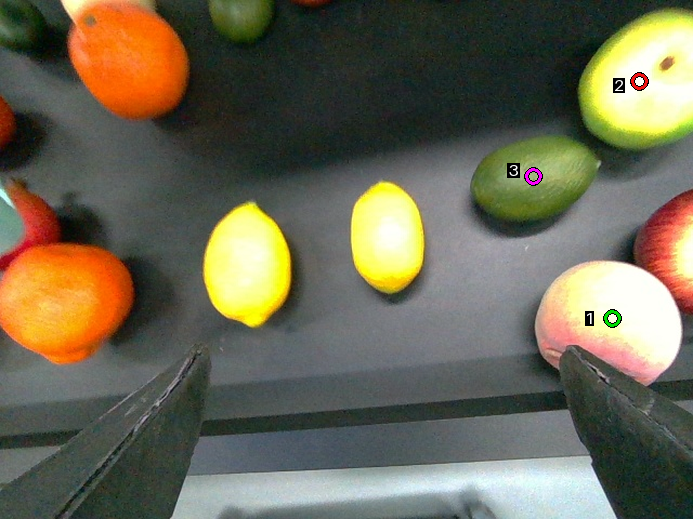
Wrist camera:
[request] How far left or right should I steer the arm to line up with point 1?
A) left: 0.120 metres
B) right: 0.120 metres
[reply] B)
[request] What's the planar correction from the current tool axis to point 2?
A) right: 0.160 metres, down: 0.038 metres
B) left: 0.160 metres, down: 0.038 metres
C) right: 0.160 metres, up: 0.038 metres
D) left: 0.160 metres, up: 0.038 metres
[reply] C)
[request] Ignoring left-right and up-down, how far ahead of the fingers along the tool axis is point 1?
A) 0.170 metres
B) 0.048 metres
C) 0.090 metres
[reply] C)
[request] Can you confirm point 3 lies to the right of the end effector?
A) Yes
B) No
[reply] A)
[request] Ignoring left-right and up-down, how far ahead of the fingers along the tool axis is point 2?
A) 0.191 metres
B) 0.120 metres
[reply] A)
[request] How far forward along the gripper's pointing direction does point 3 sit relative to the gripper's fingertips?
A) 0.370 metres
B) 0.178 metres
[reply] B)
